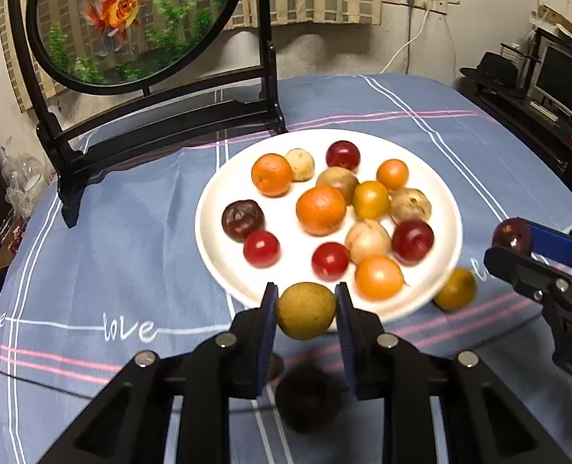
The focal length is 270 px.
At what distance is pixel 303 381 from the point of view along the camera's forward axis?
0.519 feet

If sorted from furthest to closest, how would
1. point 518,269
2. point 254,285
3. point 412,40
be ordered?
point 412,40 > point 254,285 > point 518,269

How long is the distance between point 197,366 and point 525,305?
284 millimetres

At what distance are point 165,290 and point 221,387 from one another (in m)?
0.192

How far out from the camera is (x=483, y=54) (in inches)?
33.03

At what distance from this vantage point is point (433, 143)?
333 mm

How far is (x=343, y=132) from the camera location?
322 mm

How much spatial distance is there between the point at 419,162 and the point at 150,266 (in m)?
0.313

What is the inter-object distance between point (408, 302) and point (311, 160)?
18.5 centimetres

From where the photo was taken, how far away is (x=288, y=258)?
243mm

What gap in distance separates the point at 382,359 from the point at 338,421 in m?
0.127

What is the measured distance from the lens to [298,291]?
0.353ft

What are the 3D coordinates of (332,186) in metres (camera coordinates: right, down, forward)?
(0.042, -0.041, 0.237)

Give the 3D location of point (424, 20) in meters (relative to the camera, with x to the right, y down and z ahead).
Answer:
(0.560, -0.881, 0.752)

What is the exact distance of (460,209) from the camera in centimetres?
26.0

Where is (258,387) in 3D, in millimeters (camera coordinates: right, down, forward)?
(-9, 46, 70)

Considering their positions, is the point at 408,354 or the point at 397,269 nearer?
the point at 408,354

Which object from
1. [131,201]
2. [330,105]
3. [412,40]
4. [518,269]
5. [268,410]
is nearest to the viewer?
[518,269]

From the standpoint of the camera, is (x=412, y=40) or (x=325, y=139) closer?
(x=325, y=139)

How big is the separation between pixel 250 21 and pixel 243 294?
0.889 m

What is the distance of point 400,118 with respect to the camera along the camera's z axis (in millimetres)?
375

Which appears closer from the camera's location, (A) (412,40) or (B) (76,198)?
(B) (76,198)

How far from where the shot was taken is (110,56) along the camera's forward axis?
235mm
